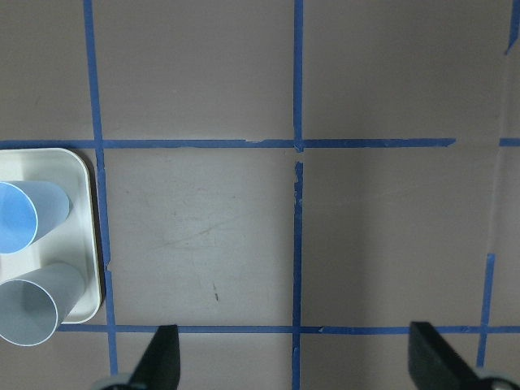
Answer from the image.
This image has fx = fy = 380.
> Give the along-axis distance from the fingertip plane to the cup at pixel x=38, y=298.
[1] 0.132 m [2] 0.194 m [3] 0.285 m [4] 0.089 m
3
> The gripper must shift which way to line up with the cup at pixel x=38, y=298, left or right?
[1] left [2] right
1
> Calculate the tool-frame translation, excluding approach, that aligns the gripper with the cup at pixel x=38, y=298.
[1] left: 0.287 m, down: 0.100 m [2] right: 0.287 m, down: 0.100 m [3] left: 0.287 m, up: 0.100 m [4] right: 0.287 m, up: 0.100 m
1
